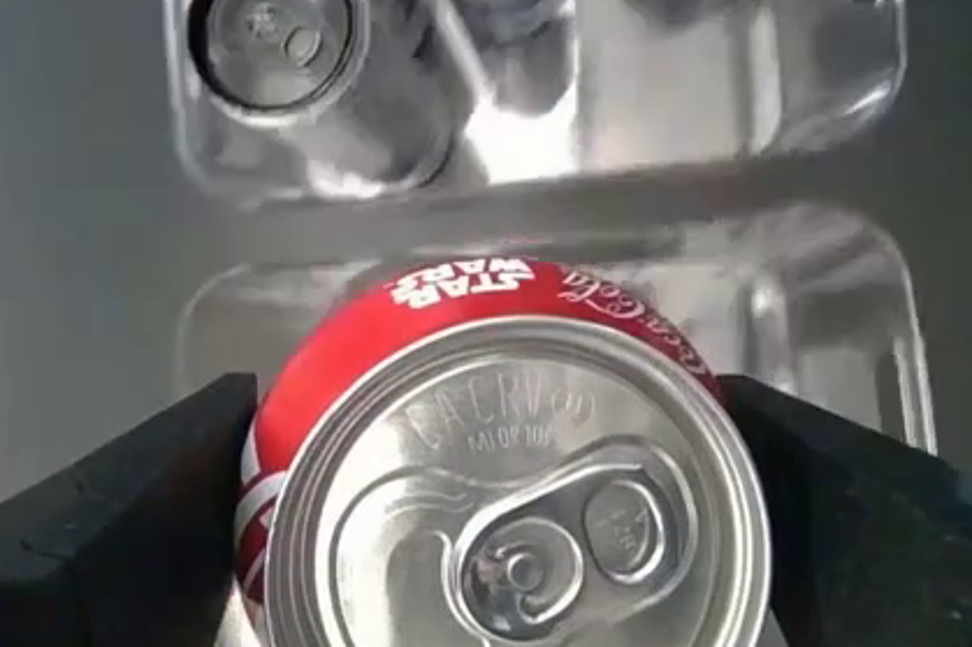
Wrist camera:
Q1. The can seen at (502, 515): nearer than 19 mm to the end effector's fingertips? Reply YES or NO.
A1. NO.

